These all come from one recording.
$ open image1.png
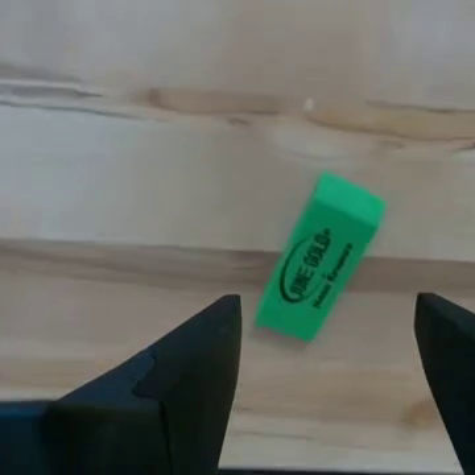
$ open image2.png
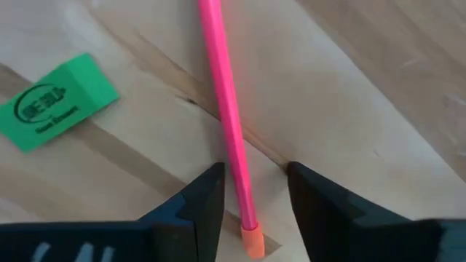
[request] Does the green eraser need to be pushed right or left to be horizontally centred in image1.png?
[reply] Left
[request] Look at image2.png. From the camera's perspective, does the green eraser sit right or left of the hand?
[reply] Left
